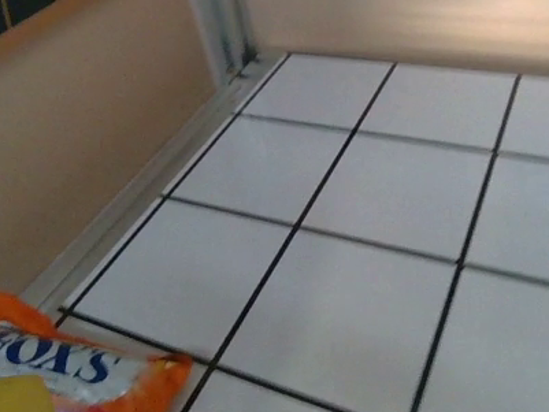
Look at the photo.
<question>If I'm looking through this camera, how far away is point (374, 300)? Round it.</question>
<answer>Approx. 28 cm</answer>
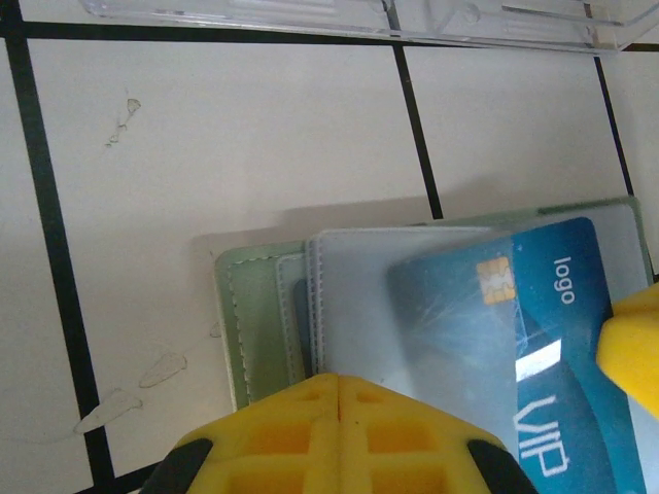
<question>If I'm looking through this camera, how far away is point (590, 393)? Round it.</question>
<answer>Approx. 11 cm</answer>
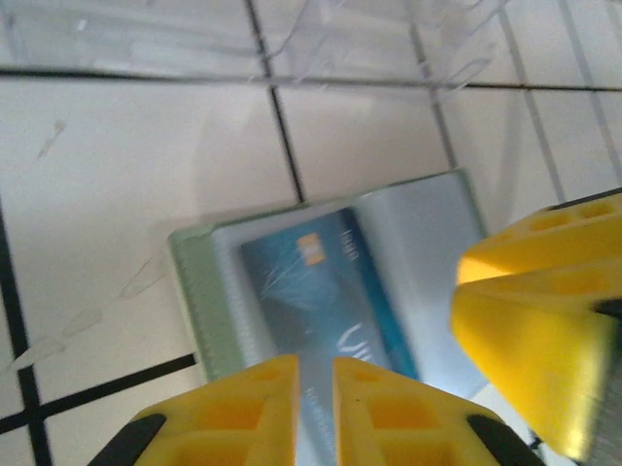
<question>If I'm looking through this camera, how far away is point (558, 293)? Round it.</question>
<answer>Approx. 8 cm</answer>
